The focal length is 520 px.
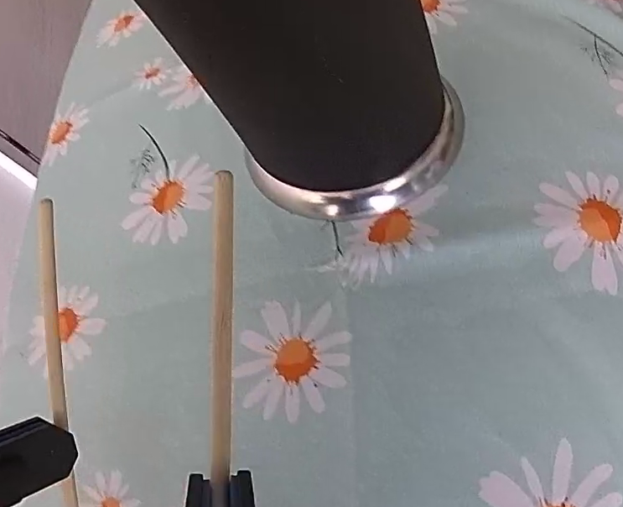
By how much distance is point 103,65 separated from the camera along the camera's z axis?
0.41 metres

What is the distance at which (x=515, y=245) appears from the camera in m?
0.22

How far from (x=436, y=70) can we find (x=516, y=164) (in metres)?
0.06

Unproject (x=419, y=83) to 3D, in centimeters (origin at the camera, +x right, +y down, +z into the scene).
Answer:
(4.8, -7.5, 21.3)

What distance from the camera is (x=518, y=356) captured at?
0.643 feet

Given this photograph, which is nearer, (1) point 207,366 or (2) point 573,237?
(2) point 573,237

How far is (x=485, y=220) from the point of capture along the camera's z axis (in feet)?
0.75

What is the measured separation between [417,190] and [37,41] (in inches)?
54.38

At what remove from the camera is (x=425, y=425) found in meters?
0.19

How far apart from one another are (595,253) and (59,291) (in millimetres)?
299

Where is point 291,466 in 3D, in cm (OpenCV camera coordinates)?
(-0.7, 8.8, 20.3)

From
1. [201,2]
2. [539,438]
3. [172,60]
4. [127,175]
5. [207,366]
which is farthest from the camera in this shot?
[172,60]

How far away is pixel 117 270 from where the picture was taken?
0.29 meters

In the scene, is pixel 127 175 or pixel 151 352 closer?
pixel 151 352

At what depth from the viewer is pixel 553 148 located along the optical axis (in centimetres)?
23.4

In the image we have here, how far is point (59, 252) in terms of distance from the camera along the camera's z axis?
31.4 cm

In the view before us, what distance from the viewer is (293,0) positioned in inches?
6.11

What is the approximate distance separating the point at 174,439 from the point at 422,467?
0.12 meters

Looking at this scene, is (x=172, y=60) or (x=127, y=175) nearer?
(x=127, y=175)

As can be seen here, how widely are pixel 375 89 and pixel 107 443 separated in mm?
210

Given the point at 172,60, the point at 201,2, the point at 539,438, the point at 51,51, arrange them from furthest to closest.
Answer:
the point at 51,51 → the point at 172,60 → the point at 539,438 → the point at 201,2

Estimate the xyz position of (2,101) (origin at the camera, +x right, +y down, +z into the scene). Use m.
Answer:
(-0.924, -0.529, 1.361)

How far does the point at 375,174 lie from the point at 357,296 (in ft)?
0.19
